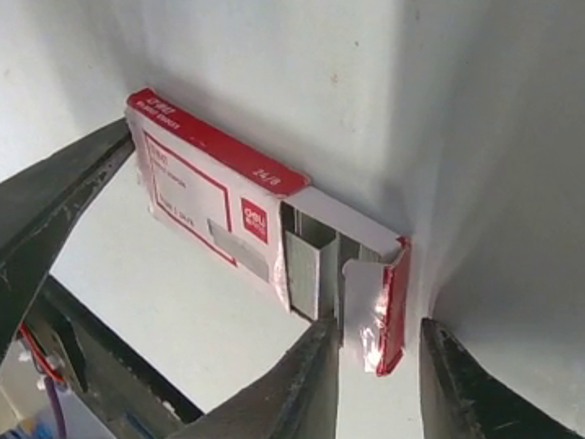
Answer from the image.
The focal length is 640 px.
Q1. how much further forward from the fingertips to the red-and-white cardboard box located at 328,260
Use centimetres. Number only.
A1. 0.9

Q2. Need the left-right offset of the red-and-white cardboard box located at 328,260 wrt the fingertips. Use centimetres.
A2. 1.1 to the left

